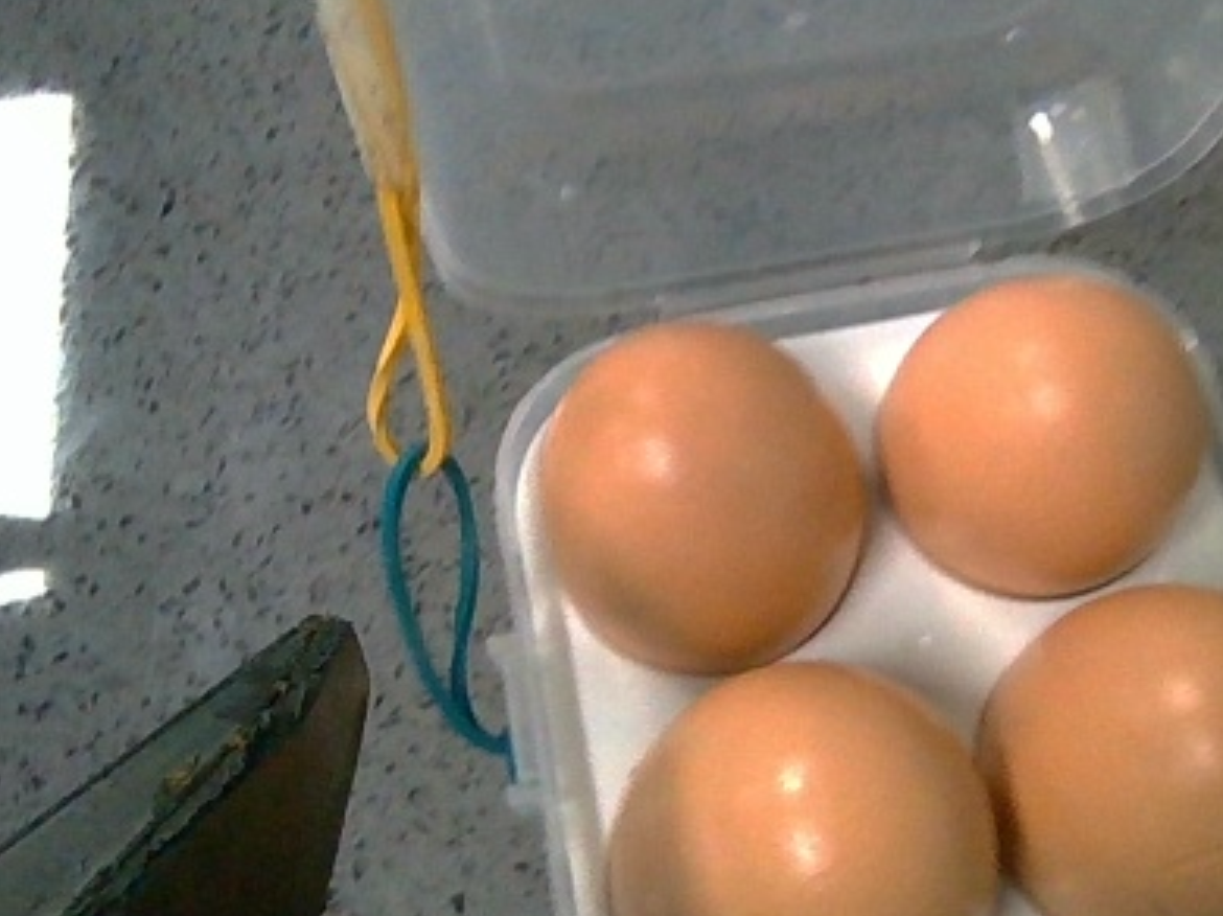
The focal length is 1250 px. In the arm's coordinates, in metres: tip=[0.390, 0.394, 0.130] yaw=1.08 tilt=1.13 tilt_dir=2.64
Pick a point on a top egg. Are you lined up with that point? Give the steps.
Top egg: at (700, 481)
Spot straight below the gripper: (815, 764)
Gap right in the picture ~ -0.012 m
Gap up in the picture ~ 0.031 m
Picture right, in the arm's axes = (cos(yaw), sin(yaw)) = (cos(1.08), sin(1.08)) = (0.471, 0.882)
Picture up, in the arm's axes = (-sin(yaw), cos(yaw)) = (-0.882, 0.471)
Move = gap right * picture right + gap up * picture up = -0.012 * (0.471, 0.882) + 0.031 * (-0.882, 0.471) = (-0.033, 0.004) m
Target = tip + move = (0.390, 0.394) + (-0.033, 0.004) = (0.357, 0.398) m
Distance to move = sqrt((-0.033)**2 + 0.004**2) = 0.033 m
Lined up (within 0.02 m)? 0.033 >= 0.02, so no
